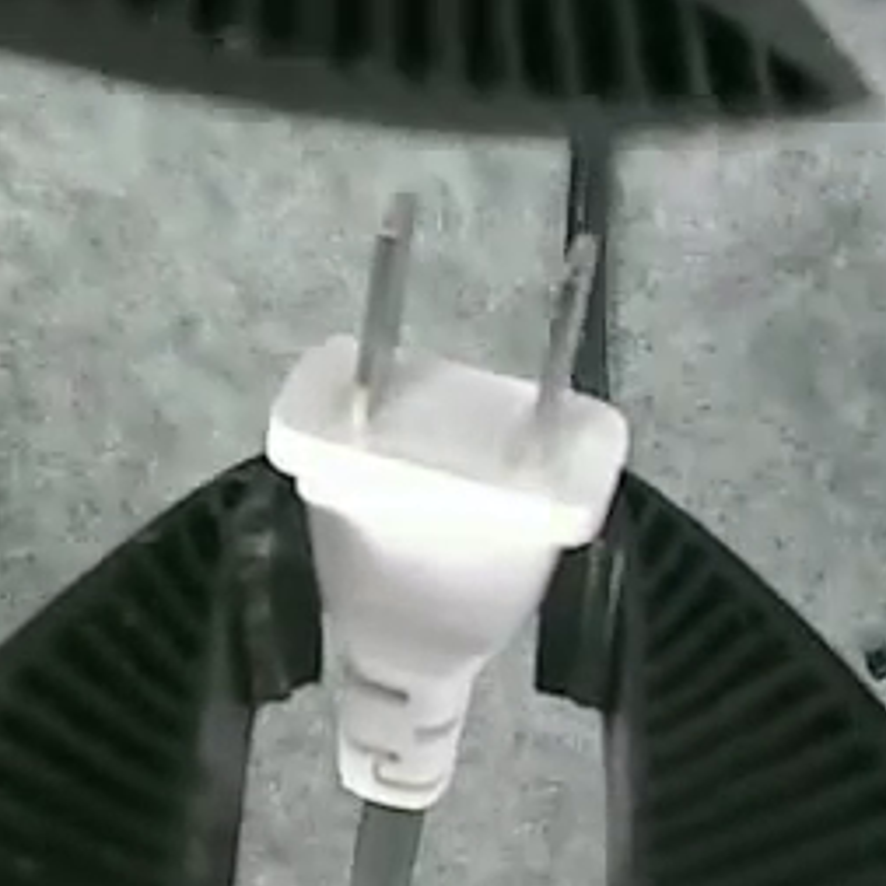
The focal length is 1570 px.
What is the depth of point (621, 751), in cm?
9.9
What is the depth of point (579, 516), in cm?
11.2
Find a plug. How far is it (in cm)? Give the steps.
Position in the image: (450, 474)
Edge pixels: (277, 402), (555, 565)
Size in the image = sqrt((555 - 277)^2 + (565 - 402)^2) = 322 px
True size ≈ 2.4 cm
Distance from the camera = focal length * true size / size in the image = 1570 * 2.4 / 322 = 11.7 cm
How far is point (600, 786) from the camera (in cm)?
24.7
